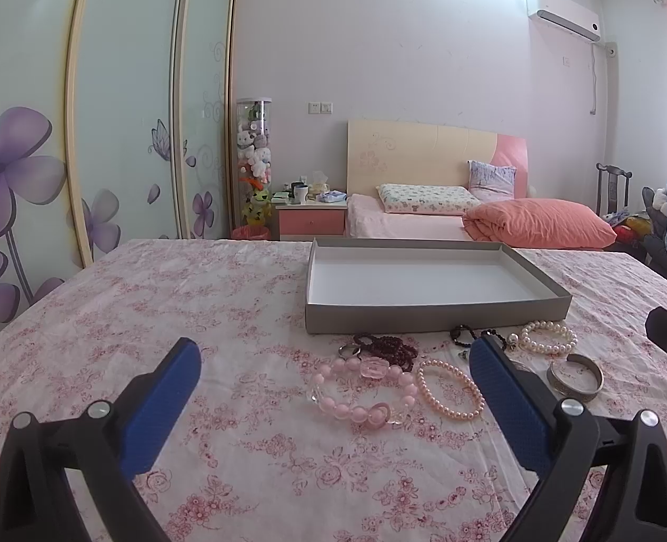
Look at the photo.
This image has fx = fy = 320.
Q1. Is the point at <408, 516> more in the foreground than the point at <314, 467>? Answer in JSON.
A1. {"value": true}

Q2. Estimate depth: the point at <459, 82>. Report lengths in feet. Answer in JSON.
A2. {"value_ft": 6.7}

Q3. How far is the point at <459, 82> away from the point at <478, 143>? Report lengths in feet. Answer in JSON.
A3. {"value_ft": 1.7}

